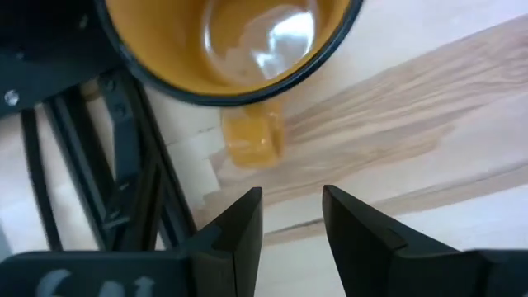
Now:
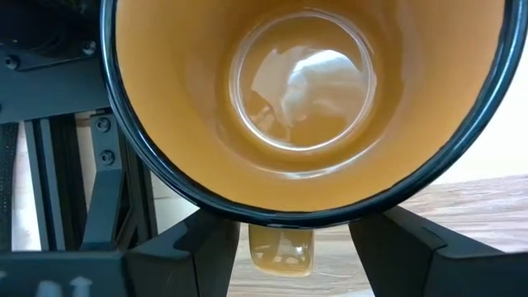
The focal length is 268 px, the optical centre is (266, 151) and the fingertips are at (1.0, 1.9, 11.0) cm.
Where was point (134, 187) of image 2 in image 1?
[147, 132]
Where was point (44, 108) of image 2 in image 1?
[54, 84]
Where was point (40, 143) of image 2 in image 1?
[61, 118]
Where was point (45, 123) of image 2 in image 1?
[60, 100]
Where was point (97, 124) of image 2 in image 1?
[105, 85]
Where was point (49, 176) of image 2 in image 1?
[75, 147]
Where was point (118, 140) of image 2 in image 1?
[125, 94]
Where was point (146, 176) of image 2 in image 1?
[154, 126]
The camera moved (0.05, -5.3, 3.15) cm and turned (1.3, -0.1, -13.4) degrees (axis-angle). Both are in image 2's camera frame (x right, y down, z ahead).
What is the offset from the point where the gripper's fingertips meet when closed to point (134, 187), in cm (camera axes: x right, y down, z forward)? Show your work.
In image 1: (147, 132)
Lens distortion: small
Corrected for the turn = (147, 132) rotated by (-1.3, 0.1, 13.4) degrees = (155, 111)
Parallax in y = 111 - 187 = -76 px
Pixels from centre = 111 - 151 = -40 px
Depth = (focal length · move down - pixels from centre · move ahead) / parallax = (268 · (-5.3) - (-40) · 3.15) / (-76) = (-1420.4 - (-126)) / (-76) = -1294.4 / (-76) = 17.0 cm
Right of the camera = (x - centre x) · depth / focal length = (134 - 266) · 17.0 / 268 = -8.4 cm
Down from the camera = (y - centre y) · depth / focal length = (187 - 151) · 17.0 / 268 = 2.3 cm
From the fingertips = (right, down, depth) - fingertips = (-8.4, 2.3, 17.0) - (1.0, 1.9, 11.0) = (-9.4, 0.4, 6.0) cm
Between the fingers? no
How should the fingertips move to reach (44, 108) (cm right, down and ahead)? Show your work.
In image 1: (54, 84)
Lens distortion: small
Corrected for the turn = (54, 84) rotated by (-1.3, 0.1, 13.4) degrees = (77, 44)
Parallax in y = 44 - 108 = -64 px
Pixels from centre = 44 - 151 = -107 px
Depth = (focal length · move down - pixels from centre · move ahead) / parallax = (268 · (-5.3) - (-107) · 3.15) / (-64) = (-1420.4 - (-337.05)) / (-64) = -1083.35 / (-64) = 16.9 cm
Right of the camera ≈ -14.2 cm
Down from the camera ≈ -2.7 cm
From the fingertips = (right, down, depth) - fingertips = (-14.2, -2.7, 16.9) - (1.0, 1.9, 11.0) = (-15.2, -4.6, 5.9) cm
Between the fingers? no
